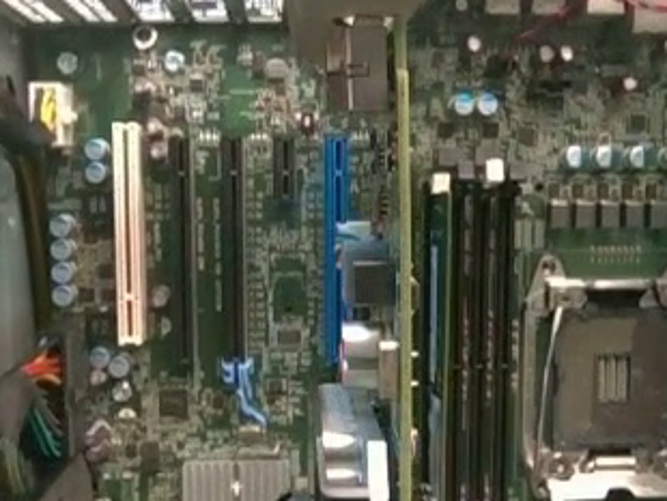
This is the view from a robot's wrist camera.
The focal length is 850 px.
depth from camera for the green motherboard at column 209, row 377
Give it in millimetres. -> It's 345 millimetres away.
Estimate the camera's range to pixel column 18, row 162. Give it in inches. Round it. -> It's roughly 13 inches from the lens.
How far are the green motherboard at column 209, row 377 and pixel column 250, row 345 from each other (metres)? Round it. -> Close to 0.02 metres.
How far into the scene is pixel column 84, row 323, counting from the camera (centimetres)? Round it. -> It's roughly 34 centimetres from the lens.
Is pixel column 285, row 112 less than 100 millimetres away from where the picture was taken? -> nope
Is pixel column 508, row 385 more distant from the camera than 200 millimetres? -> yep
